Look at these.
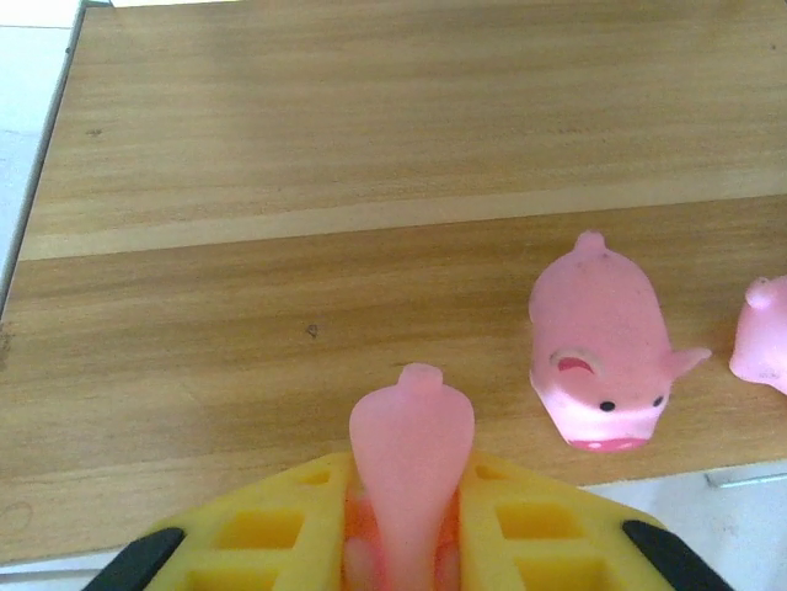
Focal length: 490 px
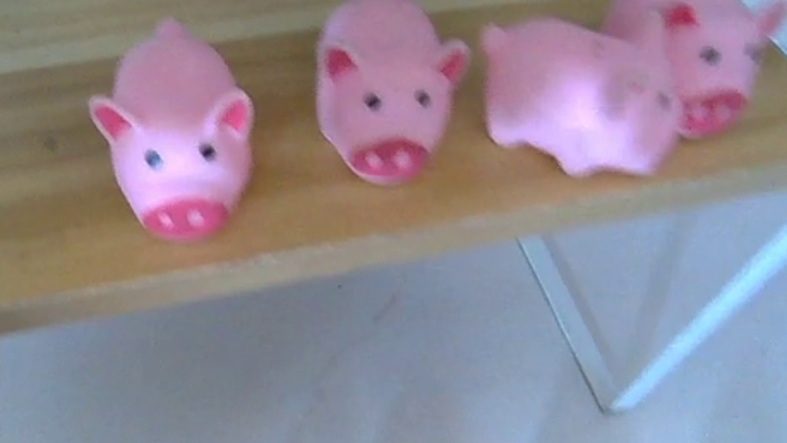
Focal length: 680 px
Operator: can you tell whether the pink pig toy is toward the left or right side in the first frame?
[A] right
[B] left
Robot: A
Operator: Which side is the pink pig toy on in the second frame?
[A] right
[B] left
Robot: B
